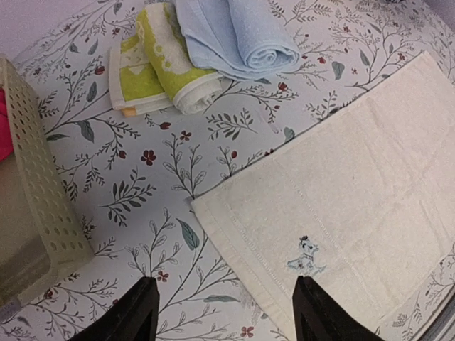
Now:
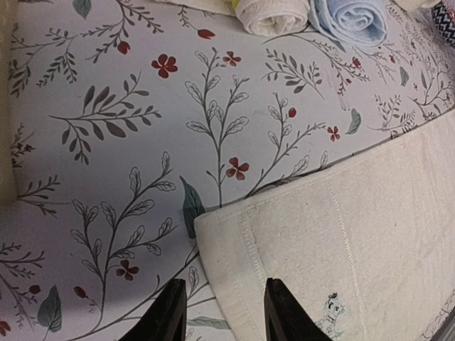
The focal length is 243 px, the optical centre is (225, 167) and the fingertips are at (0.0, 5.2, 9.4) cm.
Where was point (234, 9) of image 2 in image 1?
[173, 103]
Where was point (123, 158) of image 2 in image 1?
[143, 217]
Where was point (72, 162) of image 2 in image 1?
[118, 227]
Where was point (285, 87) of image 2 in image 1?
[225, 139]
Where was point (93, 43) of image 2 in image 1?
[105, 157]
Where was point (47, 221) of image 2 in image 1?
[114, 262]
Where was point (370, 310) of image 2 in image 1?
[347, 248]
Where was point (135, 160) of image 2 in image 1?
[150, 216]
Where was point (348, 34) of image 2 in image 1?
[266, 69]
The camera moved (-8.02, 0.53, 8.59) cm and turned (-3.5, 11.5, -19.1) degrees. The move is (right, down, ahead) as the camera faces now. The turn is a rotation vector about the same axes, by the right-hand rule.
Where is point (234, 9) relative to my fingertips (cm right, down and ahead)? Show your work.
Same point in image 1: (173, 103)
Lens distortion: large, but it mostly cancels out here
Corrected for the turn = (173, 103) rotated by (3.5, -11.5, 19.1) degrees = (147, 60)
Disparity in x = 147 - 234 = -87 px
Pixels from centre = 147 - 225 = -78 px
Depth = (focal length · move right - pixels from centre · move ahead) / disparity = (243 · (-8.02) - (-78) · 8.59) / (-87) = (-1948.86 - (-670.02)) / (-87) = -1278.84 / (-87) = 14.7 cm
Right of the camera ≈ 0.7 cm
Down from the camera ≈ -11.2 cm
From the fingertips = (right, down, depth) - fingertips = (0.7, -11.2, 14.7) - (0.0, 5.2, 9.4) = (0.7, -16.4, 5.3) cm
Is that point where the fingertips would close? no
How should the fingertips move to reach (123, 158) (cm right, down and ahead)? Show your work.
Same point in image 1: (143, 217)
Lens distortion: too large to triangulate
Depth ≈ 12.7 cm
Right of the camera ≈ -5.7 cm
Down from the camera ≈ -0.5 cm
From the fingertips = (right, down, depth) - fingertips = (-5.7, -0.5, 12.7) - (0.0, 5.2, 9.4) = (-5.7, -5.7, 3.3) cm
Is that point where the fingertips would close? no
